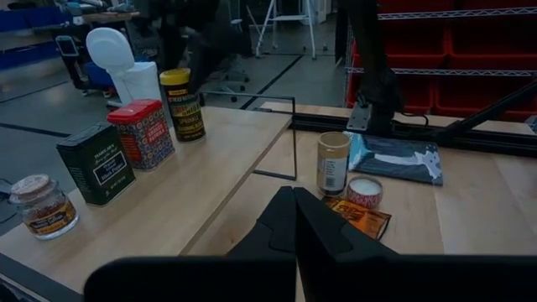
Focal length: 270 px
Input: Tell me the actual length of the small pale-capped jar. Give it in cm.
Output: 6.6 cm or so.
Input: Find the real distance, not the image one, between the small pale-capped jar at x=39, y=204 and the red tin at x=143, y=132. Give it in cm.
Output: About 13.2 cm.
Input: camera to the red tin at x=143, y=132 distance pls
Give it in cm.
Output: Somewhere near 35.2 cm.
